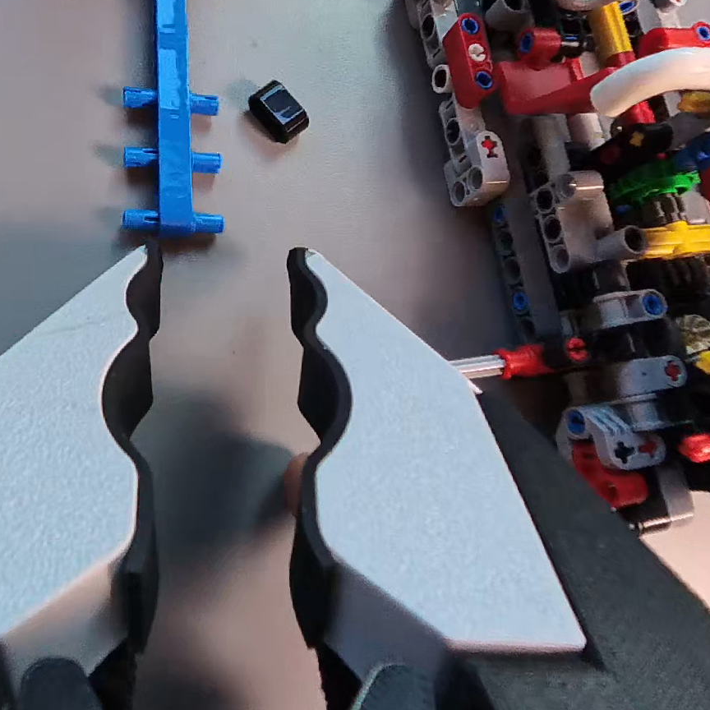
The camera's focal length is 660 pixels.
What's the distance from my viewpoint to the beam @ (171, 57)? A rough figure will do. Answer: 15 centimetres
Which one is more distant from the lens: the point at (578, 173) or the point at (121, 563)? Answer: The point at (578, 173)
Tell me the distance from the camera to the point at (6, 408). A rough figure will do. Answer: 8 centimetres
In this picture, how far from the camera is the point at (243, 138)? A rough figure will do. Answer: 17 centimetres
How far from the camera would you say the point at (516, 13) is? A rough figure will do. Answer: 18 centimetres
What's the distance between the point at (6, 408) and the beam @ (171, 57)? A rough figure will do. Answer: 11 centimetres
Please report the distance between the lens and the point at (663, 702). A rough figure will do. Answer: 7 centimetres
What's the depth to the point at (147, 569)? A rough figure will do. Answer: 7 centimetres
